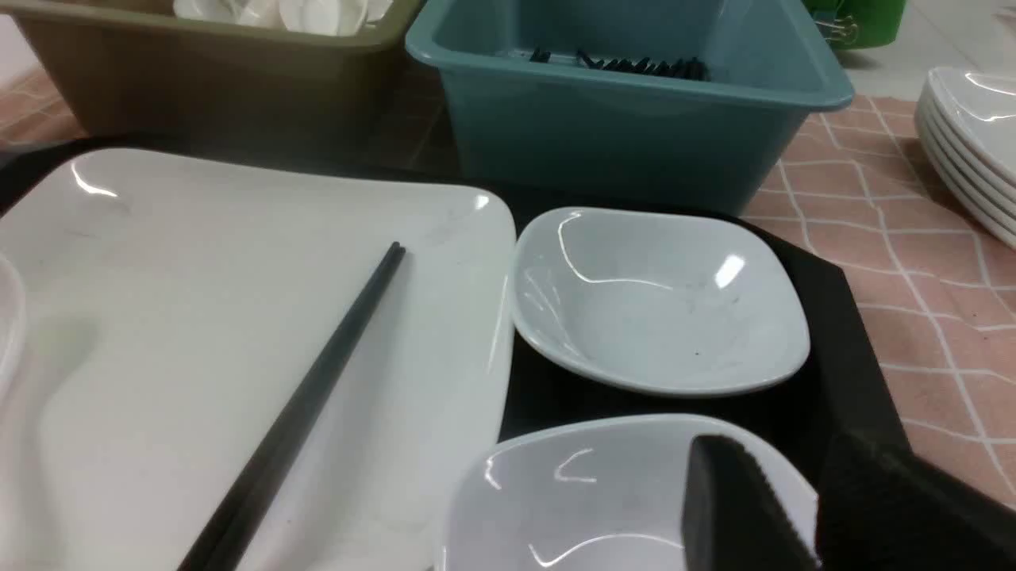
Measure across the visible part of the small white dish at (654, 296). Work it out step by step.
True size ≈ 12.6 cm
Edges: (511, 292), (804, 315)
Apparent size = √((804 − 511)² + (315 − 292)²) = 294 px
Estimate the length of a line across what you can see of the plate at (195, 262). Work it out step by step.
True size ≈ 19.8 cm
Edges: (22, 360), (509, 360)
Apparent size = 509 − 22 = 487 px
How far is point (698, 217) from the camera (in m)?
0.374
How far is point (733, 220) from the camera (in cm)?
40.4
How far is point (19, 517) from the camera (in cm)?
24.0
